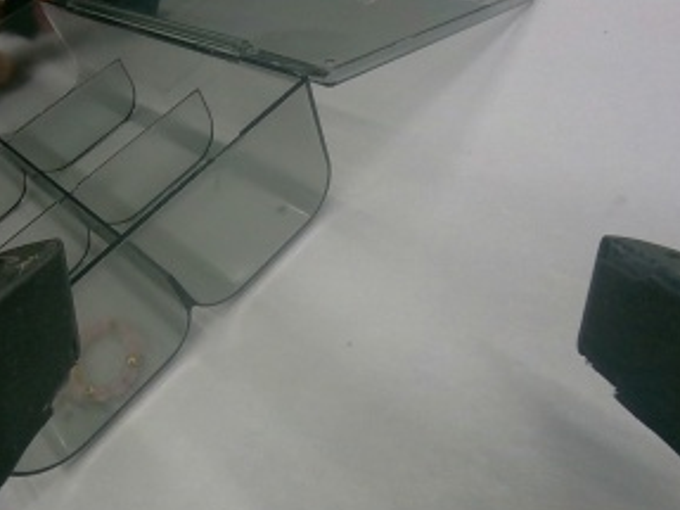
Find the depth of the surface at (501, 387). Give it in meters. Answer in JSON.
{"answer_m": 0.122}

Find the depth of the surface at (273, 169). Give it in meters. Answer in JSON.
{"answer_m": 0.144}

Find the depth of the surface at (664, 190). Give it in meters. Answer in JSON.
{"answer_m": 0.147}

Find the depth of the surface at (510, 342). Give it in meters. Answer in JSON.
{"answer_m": 0.128}

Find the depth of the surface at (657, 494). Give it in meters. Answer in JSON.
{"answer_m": 0.104}

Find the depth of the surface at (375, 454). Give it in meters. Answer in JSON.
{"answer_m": 0.117}

